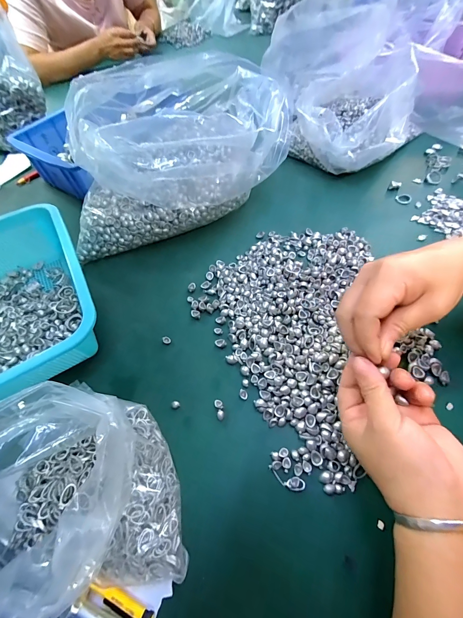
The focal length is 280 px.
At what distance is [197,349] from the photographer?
13.08 inches

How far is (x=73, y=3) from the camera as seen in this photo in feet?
2.841

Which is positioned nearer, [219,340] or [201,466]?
[201,466]

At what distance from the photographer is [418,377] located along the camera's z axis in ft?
0.940

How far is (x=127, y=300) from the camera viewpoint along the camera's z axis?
38.9 centimetres

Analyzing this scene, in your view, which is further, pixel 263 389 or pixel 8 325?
pixel 8 325

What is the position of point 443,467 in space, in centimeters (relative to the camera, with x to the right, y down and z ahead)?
(13.8, 10.4, 18.2)

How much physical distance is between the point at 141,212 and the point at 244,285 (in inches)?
7.24

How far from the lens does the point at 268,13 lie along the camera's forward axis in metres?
0.906

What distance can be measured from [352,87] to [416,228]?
0.321 meters

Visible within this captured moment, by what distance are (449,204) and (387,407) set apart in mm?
376

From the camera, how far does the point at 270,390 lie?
29.4 cm

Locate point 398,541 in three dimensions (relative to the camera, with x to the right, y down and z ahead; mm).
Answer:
(109, 152, 182)

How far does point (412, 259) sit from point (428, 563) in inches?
7.67

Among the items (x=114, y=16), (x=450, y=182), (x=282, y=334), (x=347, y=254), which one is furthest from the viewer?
(x=114, y=16)

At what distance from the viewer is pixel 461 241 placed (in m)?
0.229

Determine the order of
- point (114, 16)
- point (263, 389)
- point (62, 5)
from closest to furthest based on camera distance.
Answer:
point (263, 389) < point (62, 5) < point (114, 16)

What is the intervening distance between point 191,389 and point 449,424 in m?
0.256

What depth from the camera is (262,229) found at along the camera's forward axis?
17.13 inches

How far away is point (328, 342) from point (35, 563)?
0.319 m

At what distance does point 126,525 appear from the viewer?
0.746 feet

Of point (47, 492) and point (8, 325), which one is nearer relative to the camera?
point (47, 492)

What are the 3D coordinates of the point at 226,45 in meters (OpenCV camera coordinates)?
(-0.017, -0.950, 1.005)
